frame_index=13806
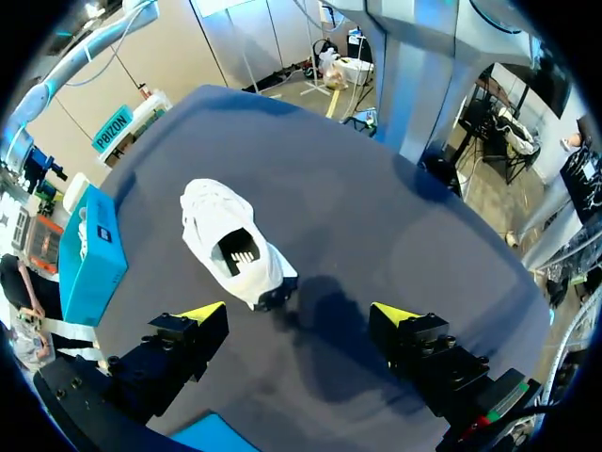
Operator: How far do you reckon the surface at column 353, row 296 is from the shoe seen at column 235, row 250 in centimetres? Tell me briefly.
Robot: Best guess: 19.7 cm.
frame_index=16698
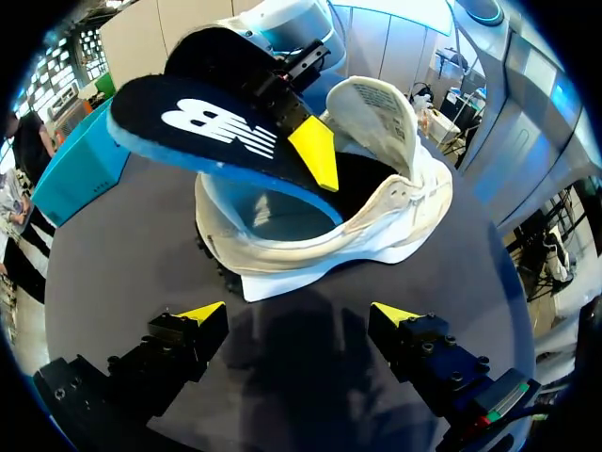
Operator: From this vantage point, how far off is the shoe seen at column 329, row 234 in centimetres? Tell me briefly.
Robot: Around 11.6 cm.
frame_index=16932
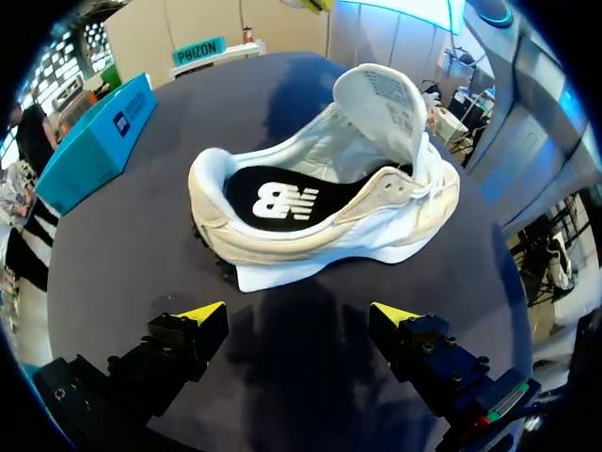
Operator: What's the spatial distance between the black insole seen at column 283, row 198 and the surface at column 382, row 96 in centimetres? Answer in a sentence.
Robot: It's about 10.2 cm.
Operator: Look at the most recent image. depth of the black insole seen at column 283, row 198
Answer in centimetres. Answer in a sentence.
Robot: The camera is 14.6 cm from the black insole seen at column 283, row 198.
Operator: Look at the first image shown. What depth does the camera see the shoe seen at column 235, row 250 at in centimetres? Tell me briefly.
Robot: About 30.0 cm from the camera.
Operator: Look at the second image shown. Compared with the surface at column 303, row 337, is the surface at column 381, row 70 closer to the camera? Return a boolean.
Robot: False
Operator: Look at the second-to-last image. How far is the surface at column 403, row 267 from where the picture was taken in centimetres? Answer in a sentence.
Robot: I'd estimate 19.5 cm.
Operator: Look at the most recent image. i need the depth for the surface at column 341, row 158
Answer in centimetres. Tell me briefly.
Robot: Maybe 16.5 cm.
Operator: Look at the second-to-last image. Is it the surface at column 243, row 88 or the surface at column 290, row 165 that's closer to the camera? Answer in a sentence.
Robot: It looks like the surface at column 290, row 165 is nearer.
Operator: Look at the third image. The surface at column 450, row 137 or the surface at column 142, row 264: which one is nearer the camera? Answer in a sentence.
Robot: The surface at column 142, row 264 is closer to the camera.
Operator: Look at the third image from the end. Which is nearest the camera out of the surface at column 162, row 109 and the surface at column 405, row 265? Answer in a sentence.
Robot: It's the surface at column 405, row 265.
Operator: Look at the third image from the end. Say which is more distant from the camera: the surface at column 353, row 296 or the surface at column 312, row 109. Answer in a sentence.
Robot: It's the surface at column 312, row 109.
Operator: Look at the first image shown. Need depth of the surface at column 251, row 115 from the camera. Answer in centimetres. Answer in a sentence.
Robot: The depth is 50.3 cm.
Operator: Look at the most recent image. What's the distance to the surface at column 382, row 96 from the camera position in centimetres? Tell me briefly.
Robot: Approximately 9.8 cm.
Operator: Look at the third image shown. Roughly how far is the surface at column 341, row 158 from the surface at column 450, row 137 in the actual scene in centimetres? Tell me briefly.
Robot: Somewhere around 222.7 cm.
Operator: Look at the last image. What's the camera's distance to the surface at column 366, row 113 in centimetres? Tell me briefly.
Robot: Estimated at 12.1 cm.
